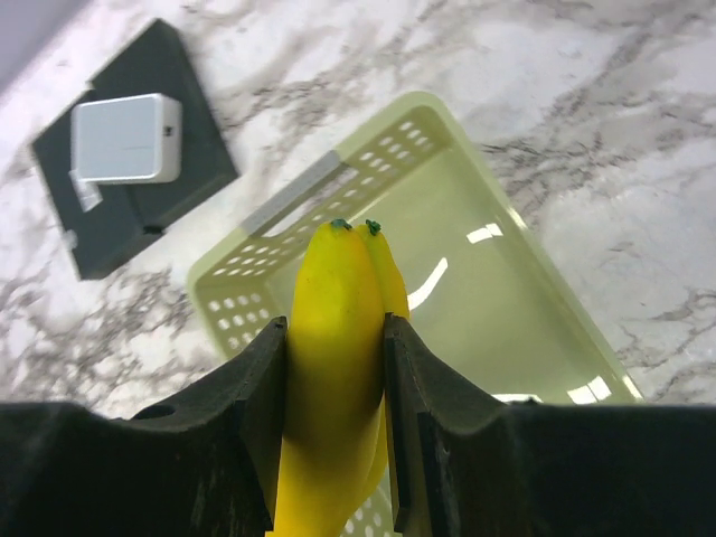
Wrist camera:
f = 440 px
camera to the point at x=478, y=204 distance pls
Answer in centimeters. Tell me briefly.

From the lens, the point at x=478, y=204 is about 31.0 centimeters away.

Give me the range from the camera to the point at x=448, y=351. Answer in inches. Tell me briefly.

The z-distance from the camera to the point at x=448, y=351 is 12.7 inches.

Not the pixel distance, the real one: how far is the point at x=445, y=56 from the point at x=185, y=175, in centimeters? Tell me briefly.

The distance of the point at x=445, y=56 from the point at x=185, y=175 is about 23.6 centimeters.

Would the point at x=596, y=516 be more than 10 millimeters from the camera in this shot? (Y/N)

Y

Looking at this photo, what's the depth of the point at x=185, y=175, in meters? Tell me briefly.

The z-distance from the camera to the point at x=185, y=175 is 0.382 meters.

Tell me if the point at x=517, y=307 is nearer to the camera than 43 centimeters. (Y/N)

Y

